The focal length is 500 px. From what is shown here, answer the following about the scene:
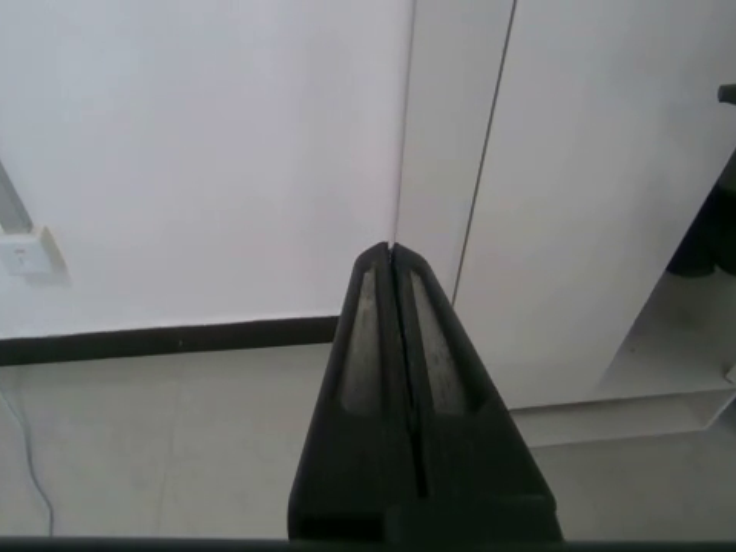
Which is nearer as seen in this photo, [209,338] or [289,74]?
[289,74]

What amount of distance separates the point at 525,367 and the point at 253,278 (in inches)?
16.83

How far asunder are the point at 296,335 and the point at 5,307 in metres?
0.461

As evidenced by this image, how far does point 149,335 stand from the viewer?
822 millimetres

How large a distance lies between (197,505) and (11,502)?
0.268 metres

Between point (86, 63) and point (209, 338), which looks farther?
point (209, 338)

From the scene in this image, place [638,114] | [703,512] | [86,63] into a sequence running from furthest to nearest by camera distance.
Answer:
[703,512] → [86,63] → [638,114]

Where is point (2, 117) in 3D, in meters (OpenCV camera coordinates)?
(-0.437, -0.190, 0.576)

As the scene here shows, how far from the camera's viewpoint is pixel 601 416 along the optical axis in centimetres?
82.9

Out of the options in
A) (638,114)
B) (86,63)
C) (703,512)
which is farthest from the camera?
(703,512)

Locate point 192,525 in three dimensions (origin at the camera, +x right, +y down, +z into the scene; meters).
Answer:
(-0.246, 0.350, 0.682)

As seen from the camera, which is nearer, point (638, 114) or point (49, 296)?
point (638, 114)

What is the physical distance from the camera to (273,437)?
779 mm

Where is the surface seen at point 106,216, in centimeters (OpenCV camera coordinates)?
(-36.5, -8.3, 68.1)

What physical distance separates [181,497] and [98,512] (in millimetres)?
116

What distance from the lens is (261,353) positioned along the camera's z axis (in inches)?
34.27

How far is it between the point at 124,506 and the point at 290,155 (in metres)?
0.553

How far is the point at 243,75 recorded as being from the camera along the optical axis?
594mm

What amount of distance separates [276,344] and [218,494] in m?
0.265

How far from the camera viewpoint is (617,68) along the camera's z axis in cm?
37.4

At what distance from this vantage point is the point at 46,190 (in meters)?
0.643

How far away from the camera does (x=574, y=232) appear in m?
0.480

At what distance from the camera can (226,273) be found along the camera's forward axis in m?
0.776
